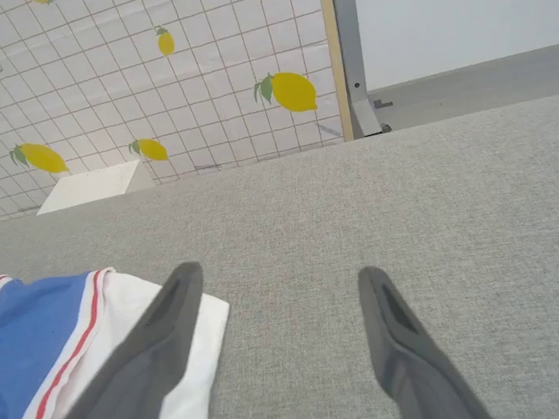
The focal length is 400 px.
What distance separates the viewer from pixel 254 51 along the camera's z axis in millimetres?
747

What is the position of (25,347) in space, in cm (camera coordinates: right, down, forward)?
(-15.2, 8.2, 22.6)

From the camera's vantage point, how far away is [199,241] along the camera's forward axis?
27.6 cm

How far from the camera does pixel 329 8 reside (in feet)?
2.307

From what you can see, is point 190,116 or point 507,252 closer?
point 507,252

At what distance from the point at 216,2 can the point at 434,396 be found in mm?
747

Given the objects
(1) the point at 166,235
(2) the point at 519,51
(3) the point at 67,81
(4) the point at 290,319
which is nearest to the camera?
(4) the point at 290,319

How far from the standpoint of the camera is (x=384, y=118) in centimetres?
96.5

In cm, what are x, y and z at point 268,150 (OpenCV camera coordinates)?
(-2.3, -12.7, 87.6)

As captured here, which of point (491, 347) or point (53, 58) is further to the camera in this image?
point (53, 58)

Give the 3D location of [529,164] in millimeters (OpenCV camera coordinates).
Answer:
(157, -28, 254)

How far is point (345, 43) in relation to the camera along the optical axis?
2.939 ft

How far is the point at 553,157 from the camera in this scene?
254 millimetres

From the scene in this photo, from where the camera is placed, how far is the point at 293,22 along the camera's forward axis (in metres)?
0.717

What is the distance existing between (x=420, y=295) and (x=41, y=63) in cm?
83.4

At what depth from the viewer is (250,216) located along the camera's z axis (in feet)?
0.932

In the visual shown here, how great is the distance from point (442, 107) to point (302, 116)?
0.361 meters

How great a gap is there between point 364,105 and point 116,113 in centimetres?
54.8

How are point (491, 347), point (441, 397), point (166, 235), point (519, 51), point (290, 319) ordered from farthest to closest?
point (519, 51)
point (166, 235)
point (290, 319)
point (491, 347)
point (441, 397)

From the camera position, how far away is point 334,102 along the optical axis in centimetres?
80.7

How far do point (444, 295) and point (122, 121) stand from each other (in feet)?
2.618

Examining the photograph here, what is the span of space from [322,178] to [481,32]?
82.1 centimetres

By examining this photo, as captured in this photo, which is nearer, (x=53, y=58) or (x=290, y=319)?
(x=290, y=319)
